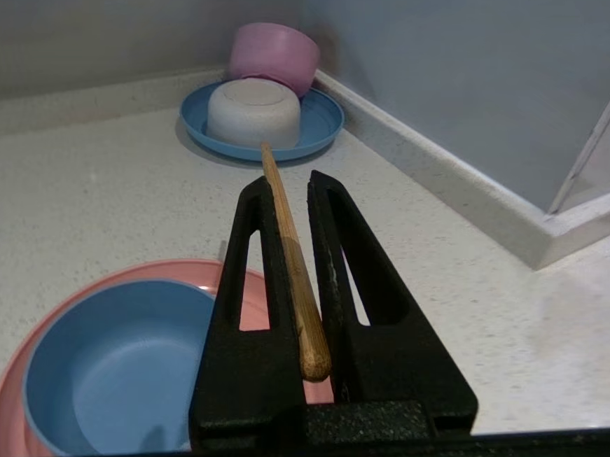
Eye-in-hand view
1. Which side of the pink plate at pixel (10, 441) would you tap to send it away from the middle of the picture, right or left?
Right.
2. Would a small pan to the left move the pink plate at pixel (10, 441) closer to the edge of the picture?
No.
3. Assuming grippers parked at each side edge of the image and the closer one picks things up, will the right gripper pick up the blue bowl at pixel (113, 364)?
No.
